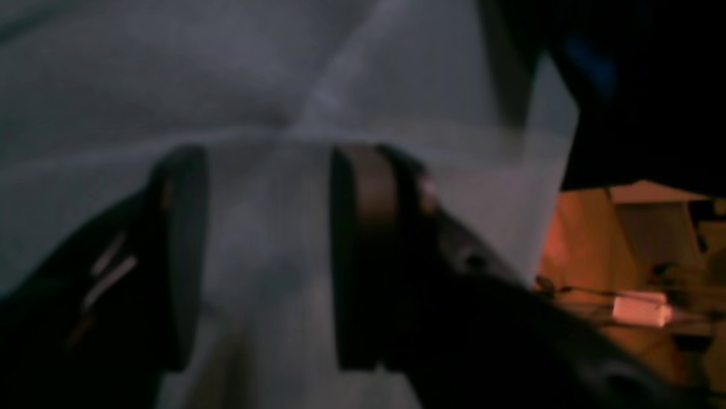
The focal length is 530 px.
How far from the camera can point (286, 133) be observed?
145mm

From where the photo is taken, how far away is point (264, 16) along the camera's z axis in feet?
0.46

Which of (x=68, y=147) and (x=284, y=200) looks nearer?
(x=68, y=147)

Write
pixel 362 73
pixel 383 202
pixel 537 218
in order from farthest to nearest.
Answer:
pixel 537 218 > pixel 362 73 > pixel 383 202

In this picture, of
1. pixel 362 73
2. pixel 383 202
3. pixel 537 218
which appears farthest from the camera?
pixel 537 218

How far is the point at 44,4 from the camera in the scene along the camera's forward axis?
0.10 m

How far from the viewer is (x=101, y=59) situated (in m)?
0.10

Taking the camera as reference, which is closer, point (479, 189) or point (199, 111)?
point (199, 111)

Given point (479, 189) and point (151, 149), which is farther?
point (479, 189)

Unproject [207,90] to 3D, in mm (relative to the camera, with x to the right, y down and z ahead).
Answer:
(-38, -27, 125)

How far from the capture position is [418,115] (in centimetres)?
19.8

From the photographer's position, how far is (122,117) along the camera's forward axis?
10.8 cm

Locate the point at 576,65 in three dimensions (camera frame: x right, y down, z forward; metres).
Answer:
(0.114, -0.076, 0.313)

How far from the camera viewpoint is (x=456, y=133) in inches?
8.57

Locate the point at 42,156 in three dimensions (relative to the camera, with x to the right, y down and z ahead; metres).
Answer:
(-0.061, -0.009, 0.094)

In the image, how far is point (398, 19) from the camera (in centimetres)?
19.0

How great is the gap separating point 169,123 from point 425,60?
0.11 metres

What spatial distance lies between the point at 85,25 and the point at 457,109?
150 millimetres

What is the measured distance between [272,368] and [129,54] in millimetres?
84

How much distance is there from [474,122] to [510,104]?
0.04 m

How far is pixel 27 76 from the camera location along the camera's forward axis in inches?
3.66

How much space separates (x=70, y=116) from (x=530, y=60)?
0.773 feet
